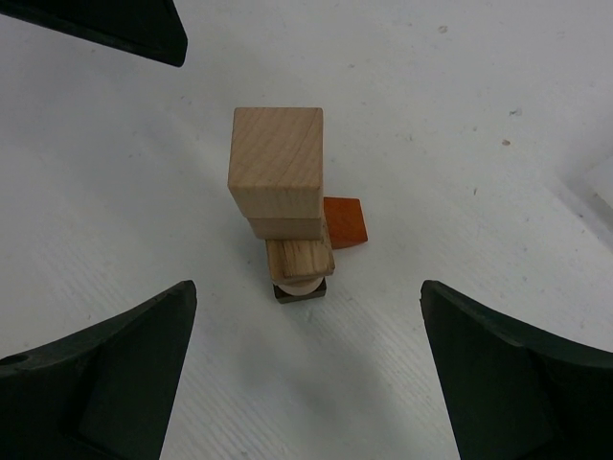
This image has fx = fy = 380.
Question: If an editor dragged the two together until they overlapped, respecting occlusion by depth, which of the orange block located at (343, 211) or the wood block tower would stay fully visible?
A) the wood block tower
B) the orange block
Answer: A

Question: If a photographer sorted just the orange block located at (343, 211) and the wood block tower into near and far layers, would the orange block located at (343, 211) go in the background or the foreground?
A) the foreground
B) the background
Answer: B

